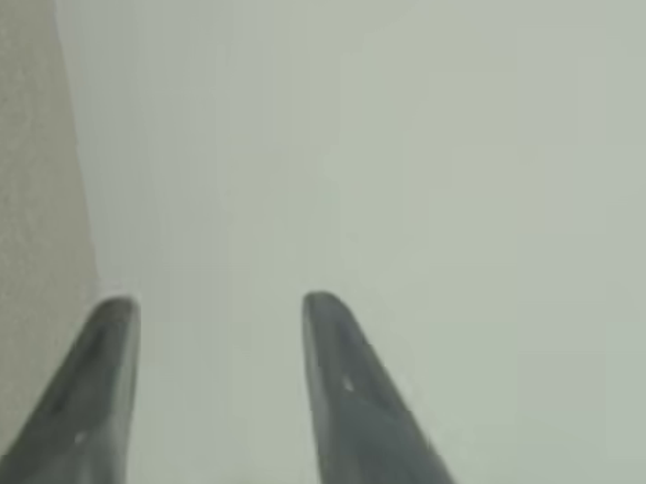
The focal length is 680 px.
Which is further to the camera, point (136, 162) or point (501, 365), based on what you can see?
point (501, 365)

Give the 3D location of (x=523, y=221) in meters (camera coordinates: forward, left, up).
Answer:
(0.711, -0.201, 0.021)

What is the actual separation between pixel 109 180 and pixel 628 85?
19.37 inches

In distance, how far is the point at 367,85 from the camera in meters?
0.623

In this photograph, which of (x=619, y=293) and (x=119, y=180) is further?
(x=619, y=293)

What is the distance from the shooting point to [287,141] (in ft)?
2.127

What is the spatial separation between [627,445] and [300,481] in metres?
0.426

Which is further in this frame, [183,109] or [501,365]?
[501,365]

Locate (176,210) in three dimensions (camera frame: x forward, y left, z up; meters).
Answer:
(0.683, 0.151, 0.033)

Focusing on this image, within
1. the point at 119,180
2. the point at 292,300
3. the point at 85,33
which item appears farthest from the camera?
the point at 292,300

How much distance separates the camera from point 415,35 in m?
0.602

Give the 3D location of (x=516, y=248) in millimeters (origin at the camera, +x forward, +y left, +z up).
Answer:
(727, -199, -6)

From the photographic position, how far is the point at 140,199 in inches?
26.51

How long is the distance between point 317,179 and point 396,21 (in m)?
0.163

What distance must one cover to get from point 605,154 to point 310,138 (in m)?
0.281

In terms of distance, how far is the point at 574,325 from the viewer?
785 millimetres

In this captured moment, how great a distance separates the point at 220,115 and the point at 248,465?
1.644ft

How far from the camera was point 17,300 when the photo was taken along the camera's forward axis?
29.5cm

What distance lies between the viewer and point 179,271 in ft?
2.373

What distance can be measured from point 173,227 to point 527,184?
1.173 ft

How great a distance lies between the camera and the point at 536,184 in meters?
0.689

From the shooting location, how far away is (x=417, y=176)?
676 mm

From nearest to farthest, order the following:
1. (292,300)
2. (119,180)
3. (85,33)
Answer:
1. (85,33)
2. (119,180)
3. (292,300)
